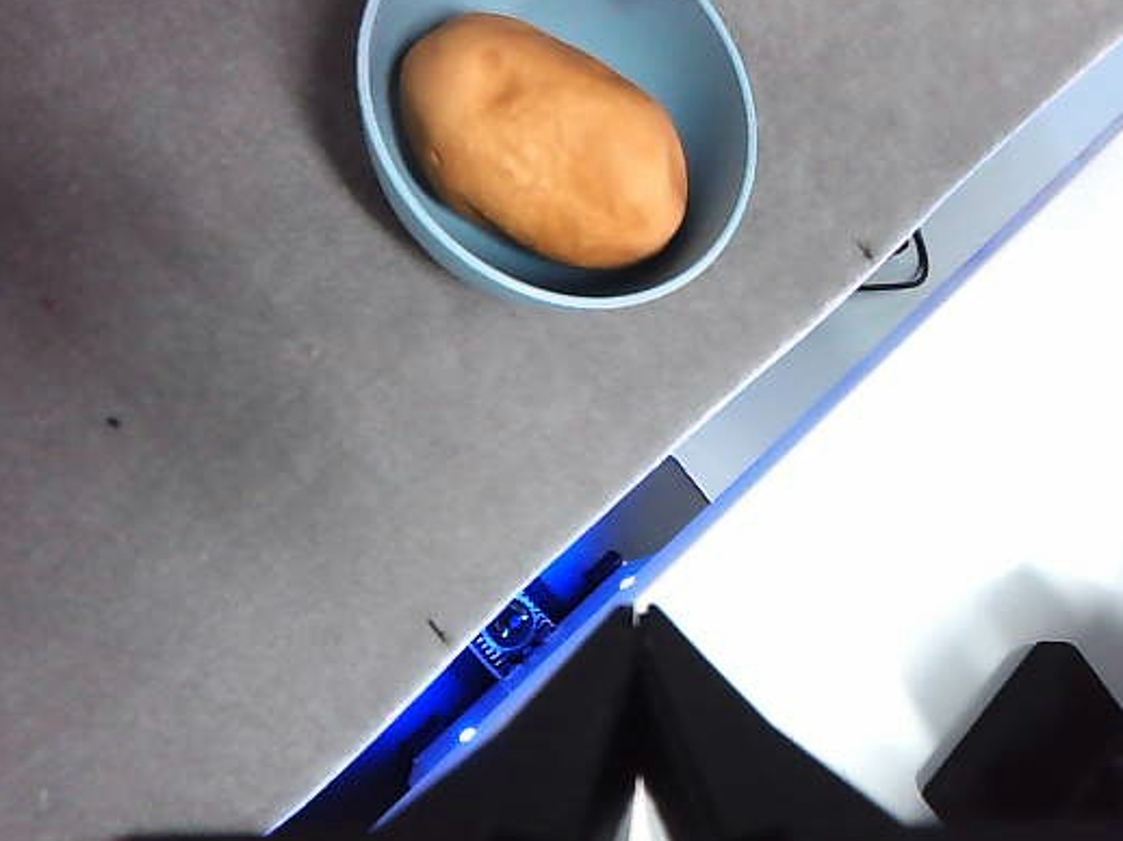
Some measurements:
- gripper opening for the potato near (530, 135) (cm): 5.5
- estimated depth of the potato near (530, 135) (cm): 27.5
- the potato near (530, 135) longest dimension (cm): 9.0
